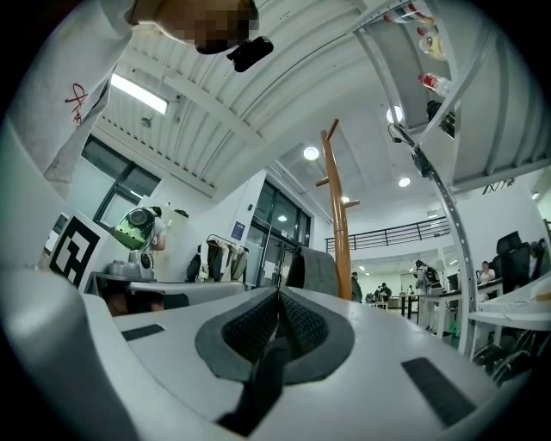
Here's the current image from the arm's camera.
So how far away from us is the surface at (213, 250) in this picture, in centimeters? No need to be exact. 263 cm.
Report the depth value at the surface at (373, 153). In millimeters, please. 3305 mm.
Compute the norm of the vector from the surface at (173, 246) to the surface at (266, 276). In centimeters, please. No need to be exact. 292 cm.
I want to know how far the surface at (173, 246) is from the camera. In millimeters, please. 1888 mm.
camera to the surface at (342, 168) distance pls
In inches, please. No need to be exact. 162 in.
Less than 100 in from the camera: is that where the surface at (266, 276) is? No.
